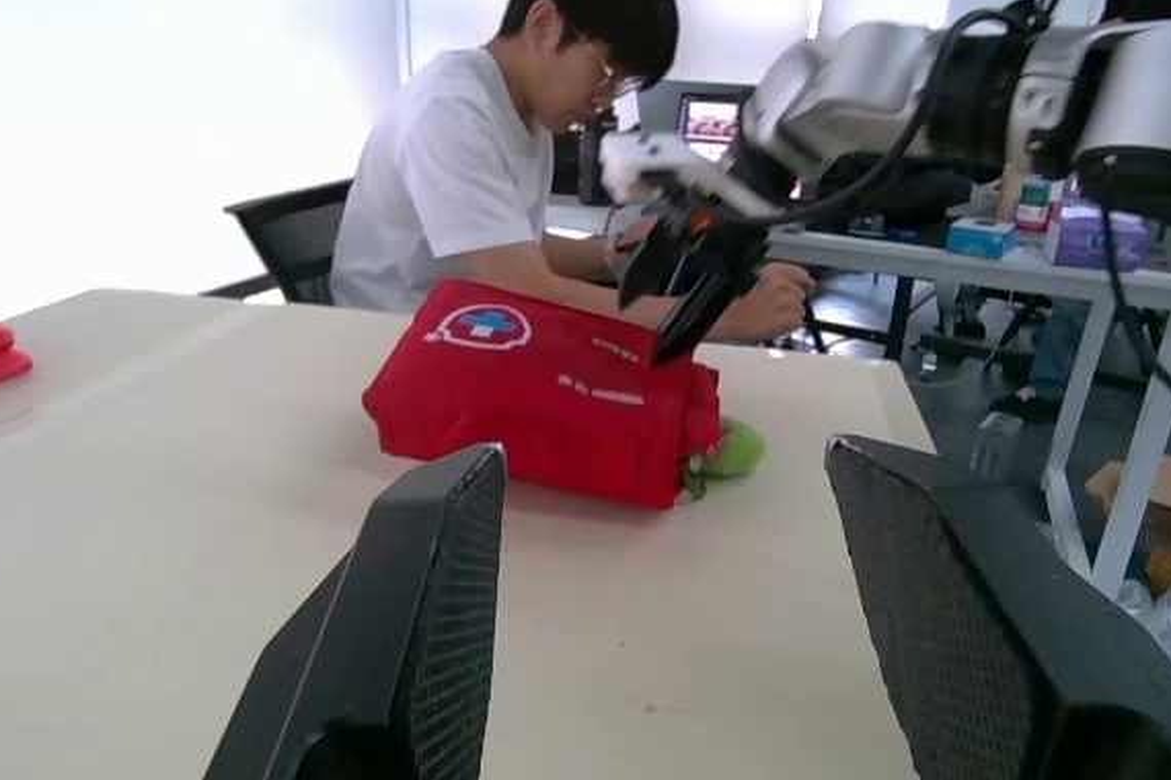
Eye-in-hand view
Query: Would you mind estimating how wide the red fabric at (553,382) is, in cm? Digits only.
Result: 10.5
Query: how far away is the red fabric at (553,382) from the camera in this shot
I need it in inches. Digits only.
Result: 17.3
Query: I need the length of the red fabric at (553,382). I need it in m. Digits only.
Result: 0.188
